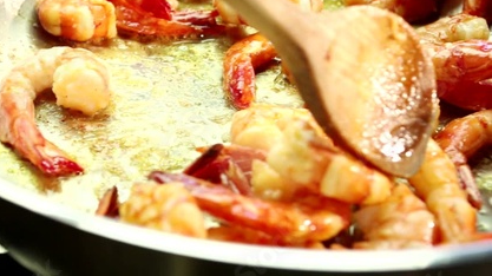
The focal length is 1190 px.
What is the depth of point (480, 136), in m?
0.533
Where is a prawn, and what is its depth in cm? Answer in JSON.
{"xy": [287, 161], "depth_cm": 42.5}
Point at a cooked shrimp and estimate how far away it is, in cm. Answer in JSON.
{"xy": [264, 211], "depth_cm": 41.3}
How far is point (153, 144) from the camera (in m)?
0.541
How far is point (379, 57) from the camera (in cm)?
46.7
